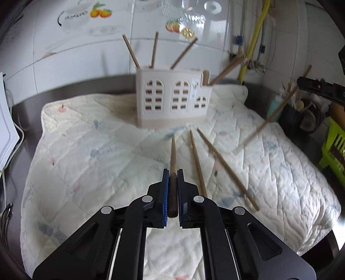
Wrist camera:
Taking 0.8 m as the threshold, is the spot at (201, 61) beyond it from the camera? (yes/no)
no
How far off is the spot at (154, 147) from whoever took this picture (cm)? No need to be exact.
27
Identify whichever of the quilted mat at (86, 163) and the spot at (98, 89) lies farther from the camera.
spot at (98, 89)
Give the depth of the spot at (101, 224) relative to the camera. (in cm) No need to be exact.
5
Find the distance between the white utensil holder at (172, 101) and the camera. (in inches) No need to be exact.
12
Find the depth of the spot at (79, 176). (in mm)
182
